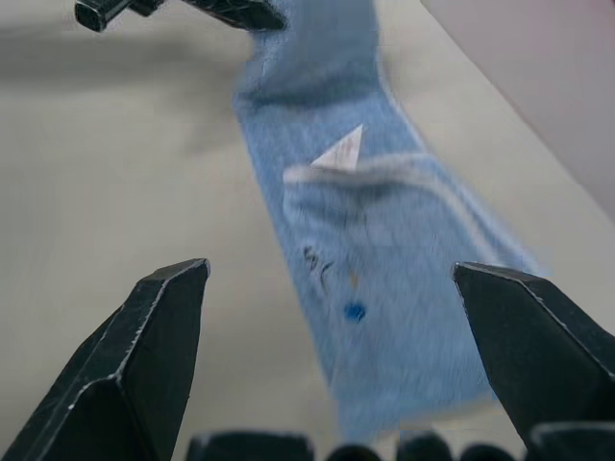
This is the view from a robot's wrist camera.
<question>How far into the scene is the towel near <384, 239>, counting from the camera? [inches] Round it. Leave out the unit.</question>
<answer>9</answer>
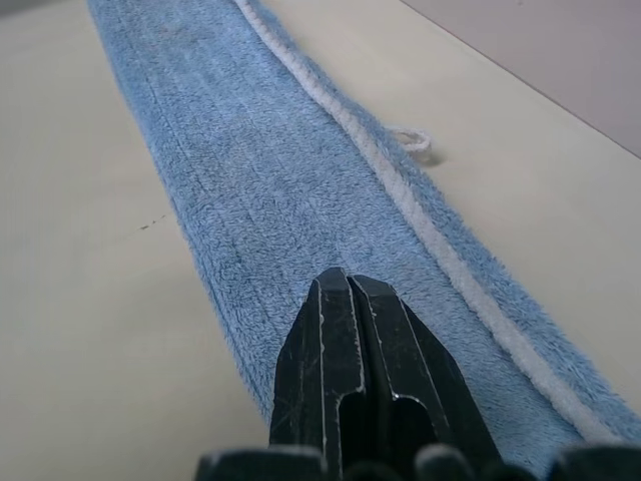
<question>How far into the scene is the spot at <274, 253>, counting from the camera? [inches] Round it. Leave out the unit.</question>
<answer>5</answer>
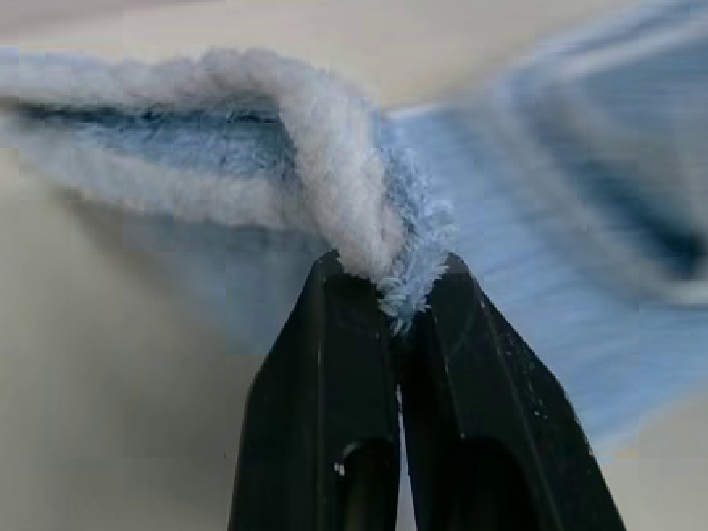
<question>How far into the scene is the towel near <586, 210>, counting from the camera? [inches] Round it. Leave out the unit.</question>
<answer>8</answer>
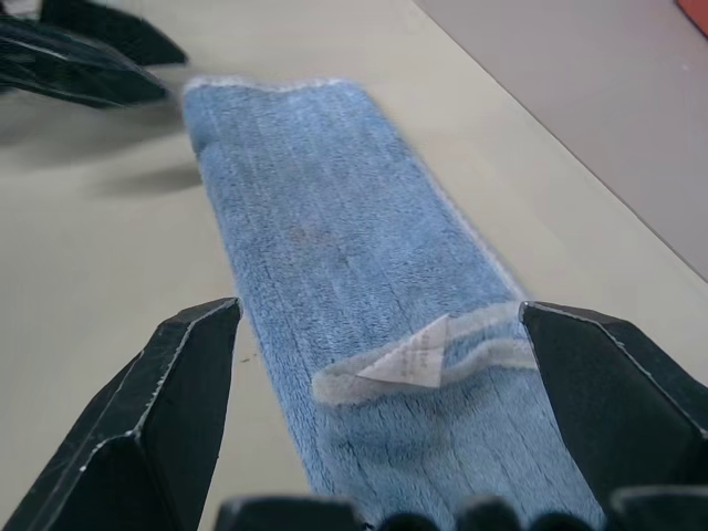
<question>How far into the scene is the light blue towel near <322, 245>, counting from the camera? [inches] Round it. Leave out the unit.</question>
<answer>8</answer>
